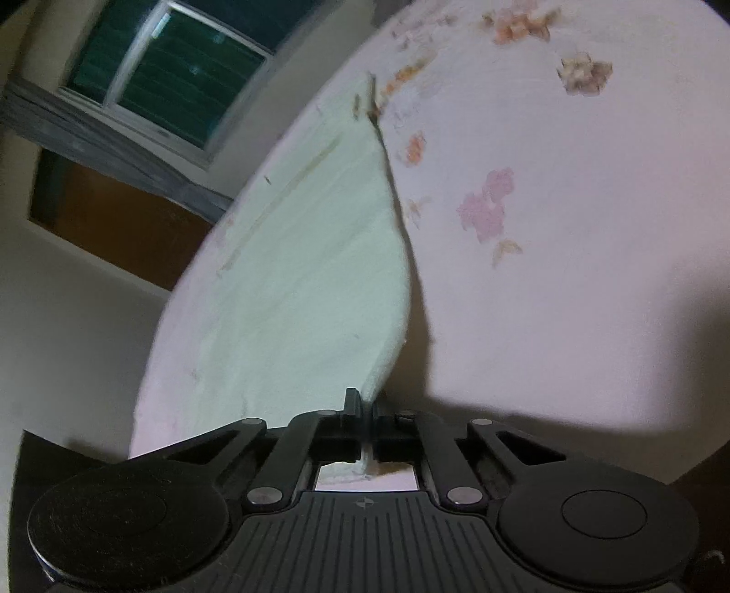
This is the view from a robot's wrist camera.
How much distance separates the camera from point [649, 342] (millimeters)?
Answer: From the viewpoint of this photo, point [649, 342] is 87 mm away.
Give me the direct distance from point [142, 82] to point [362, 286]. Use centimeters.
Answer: A string stretched from point [142, 82] to point [362, 286] would measure 246.5 cm.
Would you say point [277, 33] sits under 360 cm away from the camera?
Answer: Yes.
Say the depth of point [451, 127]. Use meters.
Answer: From the lens, point [451, 127] is about 0.229 m away.
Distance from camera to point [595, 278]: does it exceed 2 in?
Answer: Yes.
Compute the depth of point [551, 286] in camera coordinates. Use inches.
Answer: Point [551, 286] is at a depth of 5.0 in.
